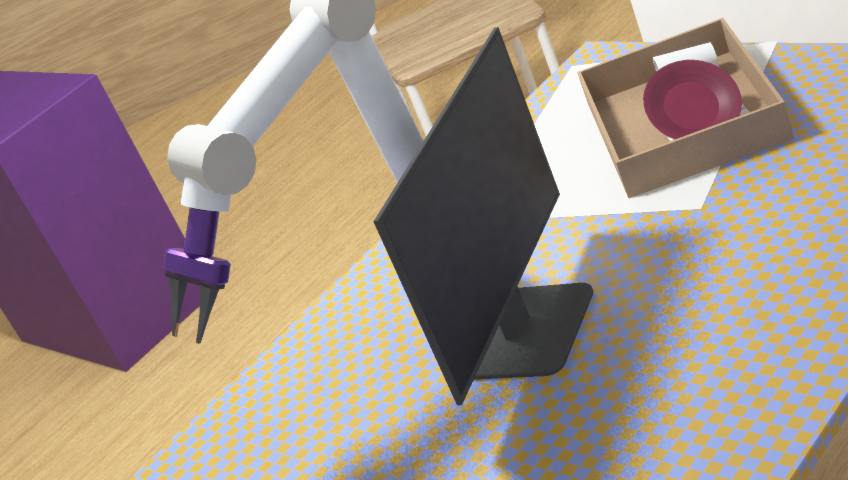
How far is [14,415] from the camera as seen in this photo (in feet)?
12.623

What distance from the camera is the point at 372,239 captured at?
393.9 cm

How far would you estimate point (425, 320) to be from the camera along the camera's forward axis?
1.884 metres

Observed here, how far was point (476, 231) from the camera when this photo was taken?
2045 mm

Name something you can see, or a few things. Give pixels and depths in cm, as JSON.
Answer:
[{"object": "monitor", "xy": [481, 234], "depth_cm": 205.8}]

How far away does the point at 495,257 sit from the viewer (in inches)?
82.41

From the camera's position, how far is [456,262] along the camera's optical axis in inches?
77.92

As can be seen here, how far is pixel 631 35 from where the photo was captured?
14.528 feet

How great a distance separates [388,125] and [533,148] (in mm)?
255

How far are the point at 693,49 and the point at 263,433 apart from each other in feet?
3.613

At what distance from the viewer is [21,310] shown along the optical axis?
158.65 inches

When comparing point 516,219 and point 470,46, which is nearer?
point 516,219

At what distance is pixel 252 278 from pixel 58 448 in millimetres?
740

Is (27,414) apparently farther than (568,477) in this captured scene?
Yes

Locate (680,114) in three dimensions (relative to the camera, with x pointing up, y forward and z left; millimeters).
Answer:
(226, 2489, -462)

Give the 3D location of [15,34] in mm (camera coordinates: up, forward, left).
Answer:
(760, 5116, 1511)

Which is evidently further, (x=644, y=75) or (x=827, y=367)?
(x=644, y=75)

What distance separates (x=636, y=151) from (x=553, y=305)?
453mm
